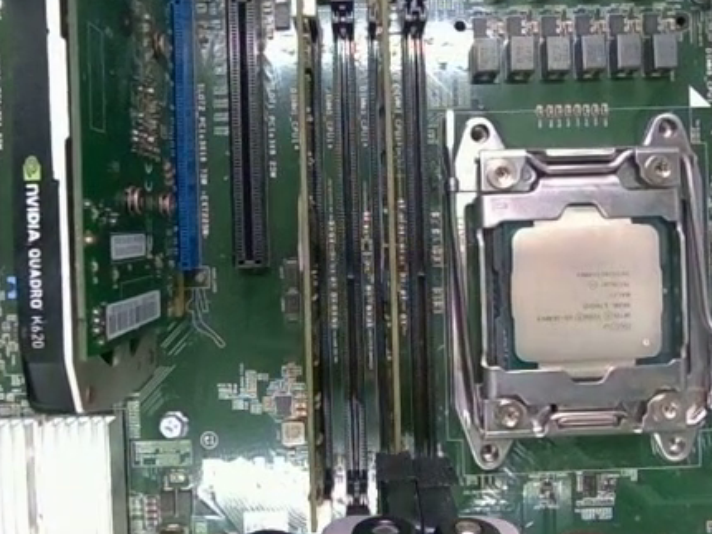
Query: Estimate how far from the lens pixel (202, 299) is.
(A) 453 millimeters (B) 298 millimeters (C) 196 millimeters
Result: (C)
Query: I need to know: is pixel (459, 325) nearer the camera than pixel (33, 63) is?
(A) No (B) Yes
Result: (A)
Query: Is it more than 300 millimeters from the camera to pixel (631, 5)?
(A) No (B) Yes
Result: (A)
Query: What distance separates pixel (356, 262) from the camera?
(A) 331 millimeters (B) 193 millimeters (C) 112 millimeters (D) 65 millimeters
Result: (B)
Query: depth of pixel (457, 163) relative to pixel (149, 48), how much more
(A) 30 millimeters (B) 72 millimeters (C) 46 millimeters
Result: (A)
